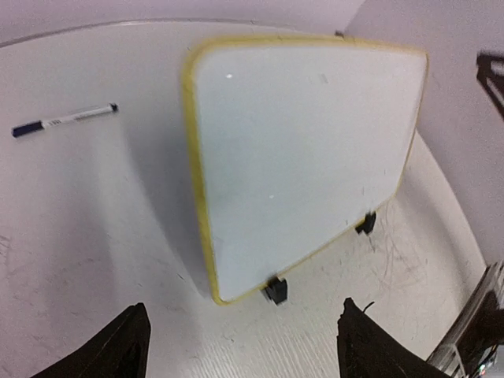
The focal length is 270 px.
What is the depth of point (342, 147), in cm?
21.1
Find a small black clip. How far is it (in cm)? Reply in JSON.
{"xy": [276, 290], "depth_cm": 23.9}
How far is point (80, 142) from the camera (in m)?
0.274
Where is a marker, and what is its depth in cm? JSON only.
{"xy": [39, 125], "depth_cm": 26.2}
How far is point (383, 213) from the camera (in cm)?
37.0
